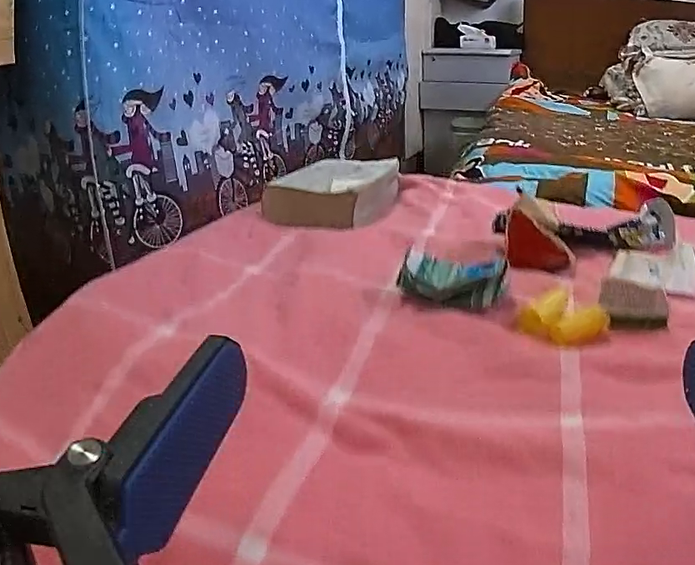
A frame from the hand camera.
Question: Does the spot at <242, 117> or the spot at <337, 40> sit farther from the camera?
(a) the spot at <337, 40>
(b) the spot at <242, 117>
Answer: a

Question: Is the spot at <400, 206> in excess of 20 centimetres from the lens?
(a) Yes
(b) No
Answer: a

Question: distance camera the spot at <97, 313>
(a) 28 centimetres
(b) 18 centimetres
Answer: a

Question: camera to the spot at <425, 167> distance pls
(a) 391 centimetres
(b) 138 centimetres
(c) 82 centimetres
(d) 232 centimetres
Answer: d

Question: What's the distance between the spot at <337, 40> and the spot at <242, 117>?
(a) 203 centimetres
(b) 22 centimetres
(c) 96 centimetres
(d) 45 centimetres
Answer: d

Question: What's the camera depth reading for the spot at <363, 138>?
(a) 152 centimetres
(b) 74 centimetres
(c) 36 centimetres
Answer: a

